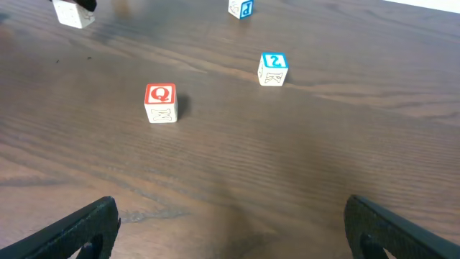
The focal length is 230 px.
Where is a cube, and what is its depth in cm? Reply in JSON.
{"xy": [160, 103], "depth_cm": 23.4}
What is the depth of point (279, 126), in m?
0.267
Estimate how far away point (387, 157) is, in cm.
25.5
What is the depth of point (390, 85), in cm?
32.8
